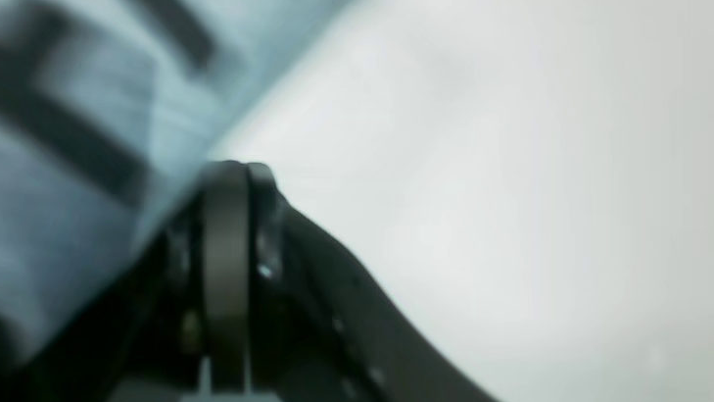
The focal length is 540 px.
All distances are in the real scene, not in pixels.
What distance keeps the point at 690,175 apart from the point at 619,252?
22 millimetres

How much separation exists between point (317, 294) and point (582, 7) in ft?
0.256

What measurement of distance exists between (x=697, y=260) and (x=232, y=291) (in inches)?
4.39

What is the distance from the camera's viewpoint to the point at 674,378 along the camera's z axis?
144 millimetres

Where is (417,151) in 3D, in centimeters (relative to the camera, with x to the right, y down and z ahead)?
(1.1, -0.9, 10.9)

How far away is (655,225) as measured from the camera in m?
0.131

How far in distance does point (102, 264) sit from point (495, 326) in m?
0.085

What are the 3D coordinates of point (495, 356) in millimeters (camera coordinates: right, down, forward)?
(30, 35, 126)

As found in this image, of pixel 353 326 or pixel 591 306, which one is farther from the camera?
pixel 591 306

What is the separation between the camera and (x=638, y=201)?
5.05 inches

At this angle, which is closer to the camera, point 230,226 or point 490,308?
point 230,226

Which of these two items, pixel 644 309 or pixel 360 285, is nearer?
pixel 360 285

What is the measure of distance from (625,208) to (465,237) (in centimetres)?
3.7

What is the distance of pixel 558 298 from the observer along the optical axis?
12.8 centimetres

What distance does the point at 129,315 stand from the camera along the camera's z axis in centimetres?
7.0

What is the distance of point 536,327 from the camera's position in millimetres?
128

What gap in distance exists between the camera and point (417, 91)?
0.349ft

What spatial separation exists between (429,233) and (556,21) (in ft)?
0.154

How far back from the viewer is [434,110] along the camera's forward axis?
0.355 feet

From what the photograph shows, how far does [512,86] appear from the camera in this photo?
0.368 feet

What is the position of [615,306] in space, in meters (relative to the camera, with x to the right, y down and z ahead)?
(0.058, 0.025, 0.133)
